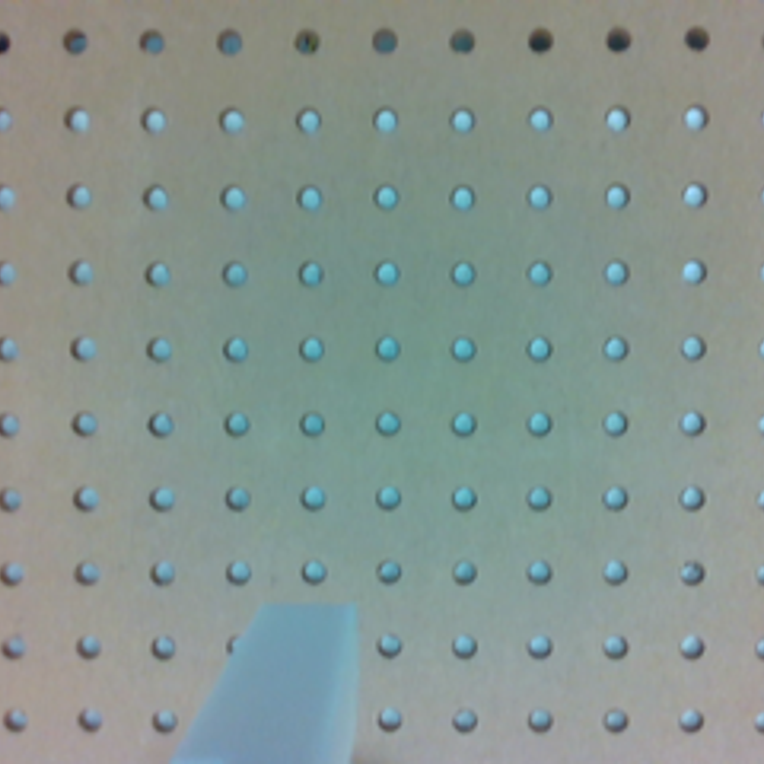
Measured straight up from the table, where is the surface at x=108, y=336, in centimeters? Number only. 0.0
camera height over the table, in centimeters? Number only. 32.1
